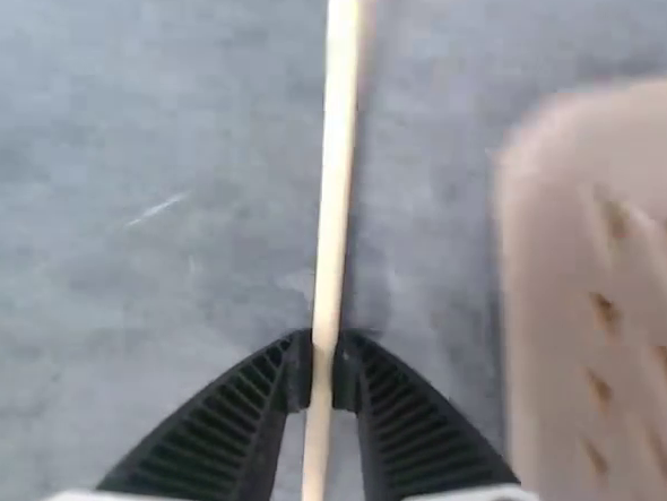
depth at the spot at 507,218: 108 mm
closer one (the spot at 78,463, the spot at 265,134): the spot at 265,134
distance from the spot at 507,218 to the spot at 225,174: 59 mm
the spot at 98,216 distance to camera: 103 mm
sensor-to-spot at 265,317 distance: 114 mm
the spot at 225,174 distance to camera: 102 mm
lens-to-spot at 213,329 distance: 114 mm
